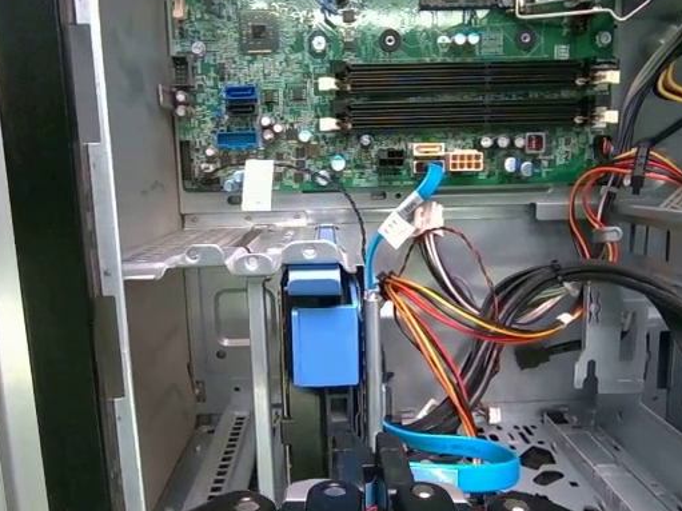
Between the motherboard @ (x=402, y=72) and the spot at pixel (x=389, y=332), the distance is 15.4 centimeters.
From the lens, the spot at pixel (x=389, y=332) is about 33.0 centimeters away.
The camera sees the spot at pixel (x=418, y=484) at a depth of 11.8 centimeters.
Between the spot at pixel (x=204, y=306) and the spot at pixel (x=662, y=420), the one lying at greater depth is the spot at pixel (x=204, y=306).
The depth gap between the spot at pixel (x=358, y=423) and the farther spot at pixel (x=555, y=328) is 8.1 centimeters.
